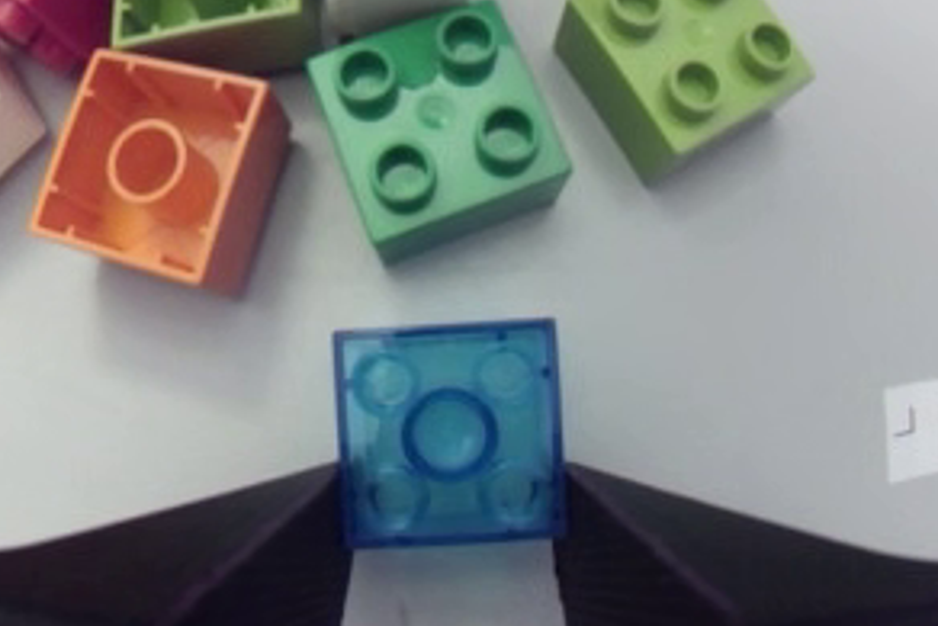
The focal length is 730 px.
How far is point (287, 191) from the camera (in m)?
0.123
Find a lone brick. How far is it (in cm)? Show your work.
Position in the image: (448, 431)
Edge pixels: (337, 440), (562, 427)
Apparent size = √((562 - 337)² + (440 - 427)²) = 225 px
Physical size ≈ 3.1 cm
Distance from the camera = focal length × physical size / apparent size = 730 × 3.1 / 225 = 10.1 cm
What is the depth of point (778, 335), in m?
0.120
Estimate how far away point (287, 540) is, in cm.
7.1
